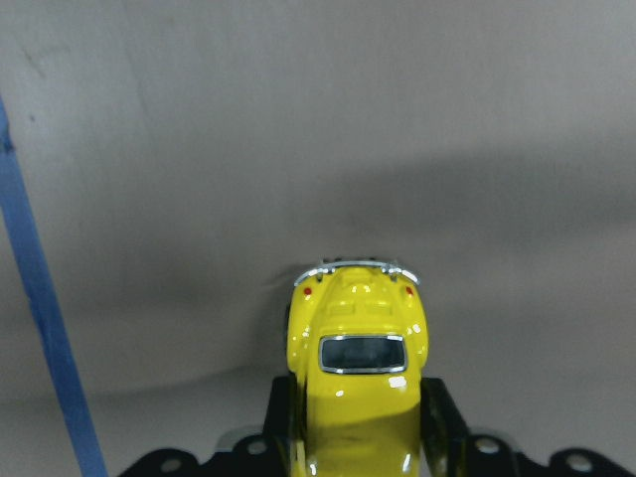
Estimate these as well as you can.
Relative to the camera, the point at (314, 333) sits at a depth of 14.1 cm.
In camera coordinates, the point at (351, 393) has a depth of 13.3 cm.
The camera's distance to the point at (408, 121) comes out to 15.3 cm.
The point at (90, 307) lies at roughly 16.4 cm from the camera.
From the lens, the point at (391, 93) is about 15.1 cm away.
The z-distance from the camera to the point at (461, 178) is 15.8 cm.
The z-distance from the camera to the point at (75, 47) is 14.4 cm.
